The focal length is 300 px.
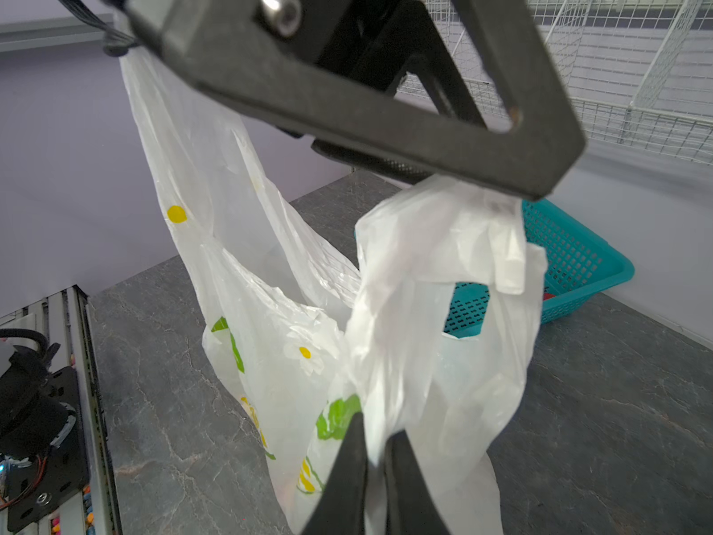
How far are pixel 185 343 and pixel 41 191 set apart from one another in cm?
35.7

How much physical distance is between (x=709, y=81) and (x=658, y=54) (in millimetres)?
149

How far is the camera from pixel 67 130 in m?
0.528

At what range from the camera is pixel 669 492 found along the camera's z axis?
12.24 inches

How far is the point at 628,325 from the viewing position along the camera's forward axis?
1.470 feet

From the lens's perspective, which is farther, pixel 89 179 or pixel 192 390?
pixel 89 179

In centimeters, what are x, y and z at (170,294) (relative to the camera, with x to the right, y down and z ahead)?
(-35.7, 4.9, 60.7)

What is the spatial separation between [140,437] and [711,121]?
69.6 centimetres

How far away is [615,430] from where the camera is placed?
0.358 metres

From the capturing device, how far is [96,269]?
25.95 inches

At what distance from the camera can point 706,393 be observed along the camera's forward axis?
1.218ft

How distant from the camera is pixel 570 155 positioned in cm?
5.9

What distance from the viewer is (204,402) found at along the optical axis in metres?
0.446

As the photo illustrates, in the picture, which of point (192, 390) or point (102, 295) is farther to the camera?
point (102, 295)

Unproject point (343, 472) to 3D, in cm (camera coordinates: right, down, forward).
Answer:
(-0.3, 4.2, 6.8)

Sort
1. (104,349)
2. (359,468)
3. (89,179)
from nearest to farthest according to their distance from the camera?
(359,468)
(104,349)
(89,179)

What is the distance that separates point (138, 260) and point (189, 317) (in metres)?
0.239
